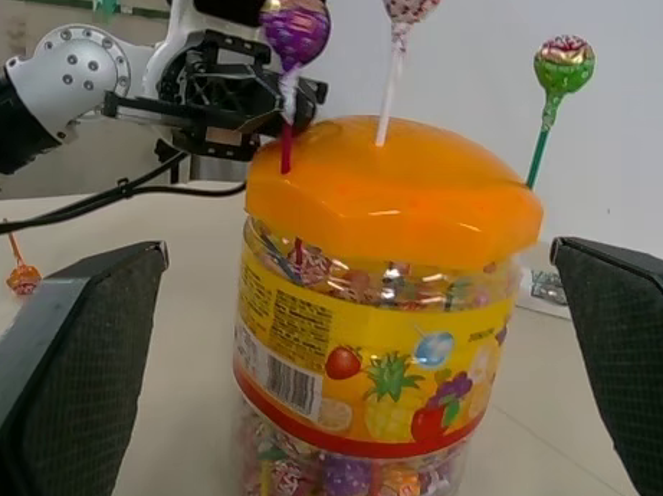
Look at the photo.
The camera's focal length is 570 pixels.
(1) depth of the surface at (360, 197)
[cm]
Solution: 22.8 cm
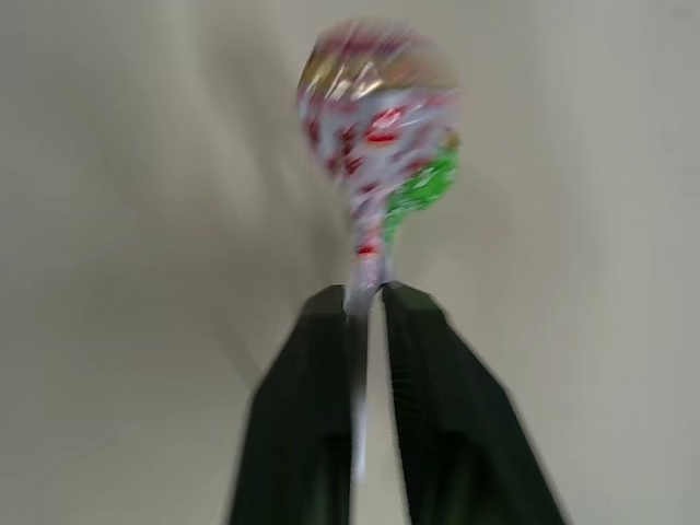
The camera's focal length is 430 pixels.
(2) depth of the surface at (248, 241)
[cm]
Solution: 11.4 cm
